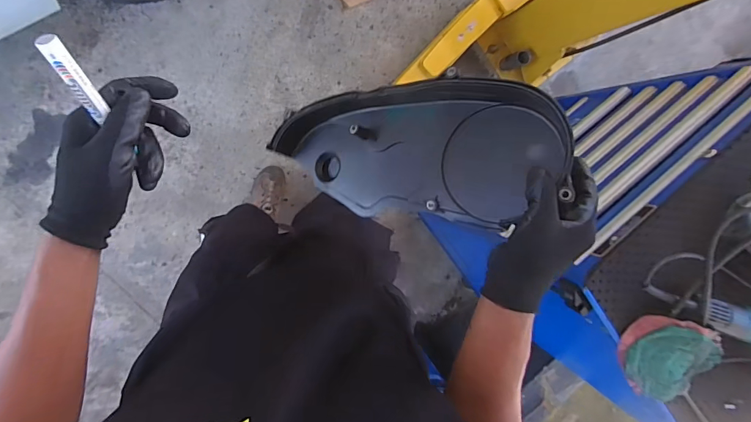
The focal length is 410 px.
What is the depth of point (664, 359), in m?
0.65
